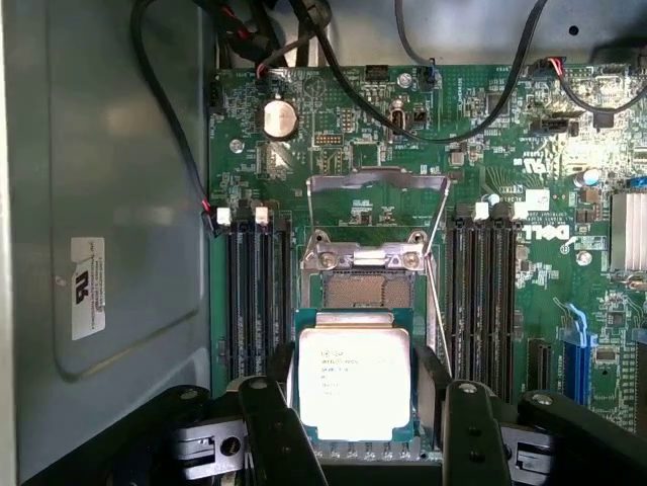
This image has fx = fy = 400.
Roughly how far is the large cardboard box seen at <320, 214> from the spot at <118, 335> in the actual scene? I can't find the large cardboard box in this picture.
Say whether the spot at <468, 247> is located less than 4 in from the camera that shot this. no
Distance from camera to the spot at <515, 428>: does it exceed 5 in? no
